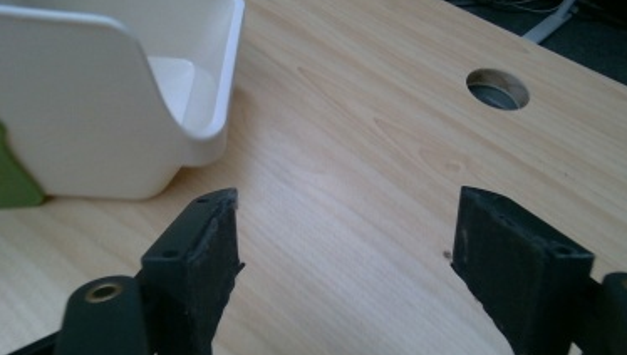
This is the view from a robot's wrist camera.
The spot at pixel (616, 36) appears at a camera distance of 148.5 centimetres.
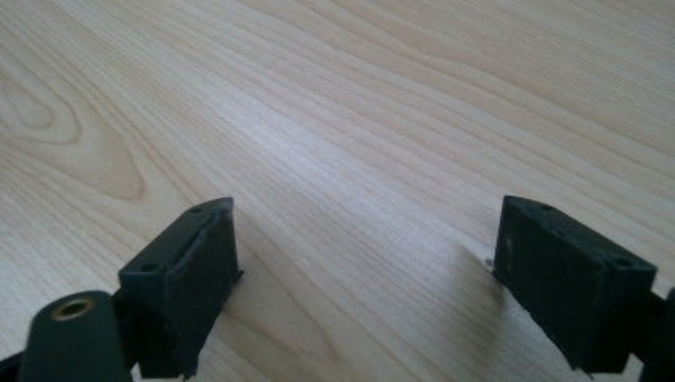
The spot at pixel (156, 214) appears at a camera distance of 11.4 centimetres.
